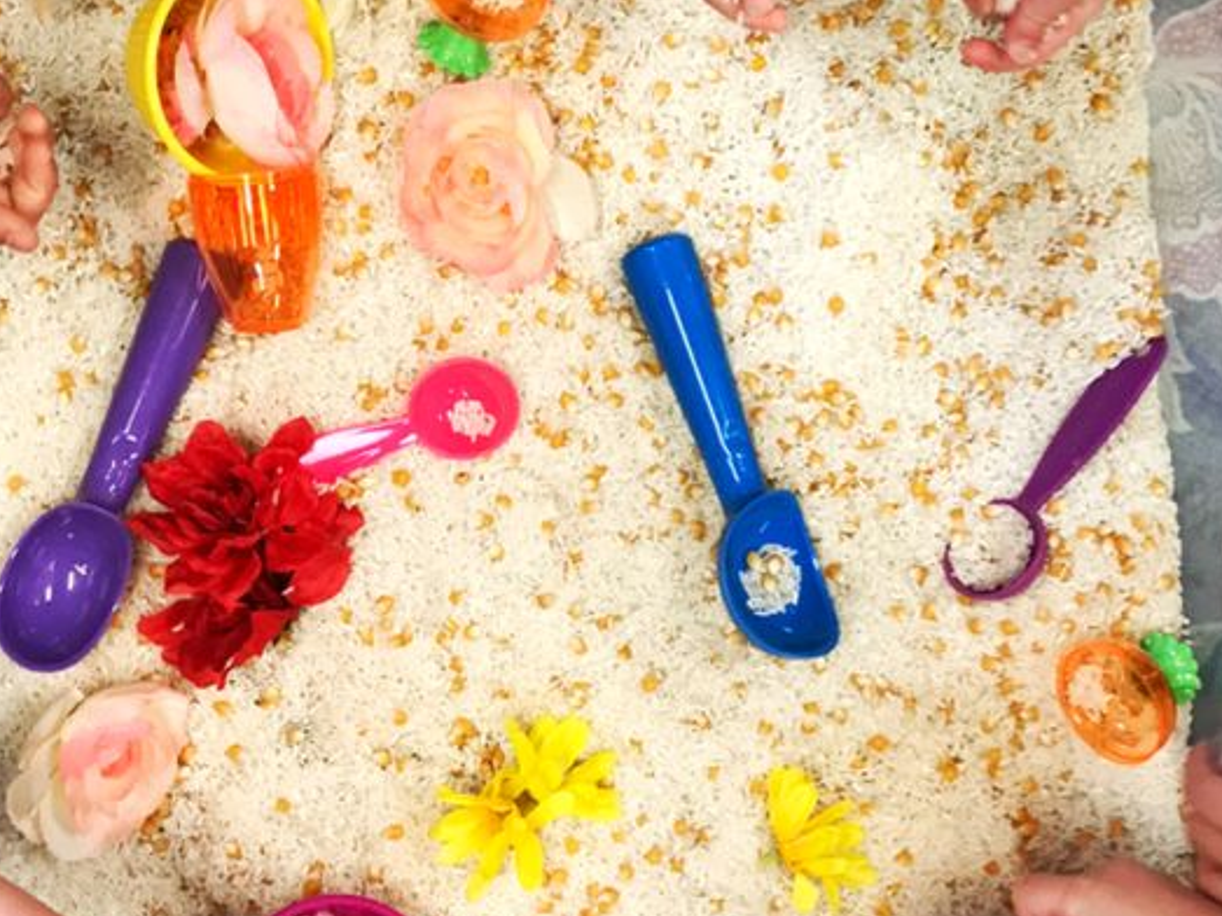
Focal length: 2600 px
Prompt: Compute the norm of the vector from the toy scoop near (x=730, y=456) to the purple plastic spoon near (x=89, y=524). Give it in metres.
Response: 0.249 metres

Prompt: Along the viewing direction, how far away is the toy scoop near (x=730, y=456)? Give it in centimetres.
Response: 99.9 centimetres

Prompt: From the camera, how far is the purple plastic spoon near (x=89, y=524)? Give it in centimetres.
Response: 100.8 centimetres

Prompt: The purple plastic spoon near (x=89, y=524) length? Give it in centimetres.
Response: 17.3 centimetres

